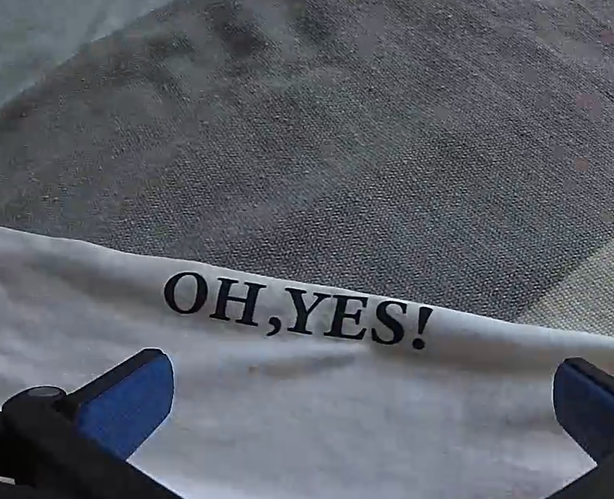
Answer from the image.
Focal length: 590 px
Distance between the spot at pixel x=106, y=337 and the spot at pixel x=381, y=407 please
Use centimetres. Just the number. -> 10.2
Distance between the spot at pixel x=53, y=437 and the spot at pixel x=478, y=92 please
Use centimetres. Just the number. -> 21.0
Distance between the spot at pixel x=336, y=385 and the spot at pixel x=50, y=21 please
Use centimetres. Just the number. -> 27.4
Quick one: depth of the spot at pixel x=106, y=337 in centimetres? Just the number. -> 20.9
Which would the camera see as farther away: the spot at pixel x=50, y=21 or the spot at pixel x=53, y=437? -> spot at pixel x=50, y=21
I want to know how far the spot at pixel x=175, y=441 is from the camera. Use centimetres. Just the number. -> 18.6
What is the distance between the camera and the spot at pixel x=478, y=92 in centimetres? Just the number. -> 23.3
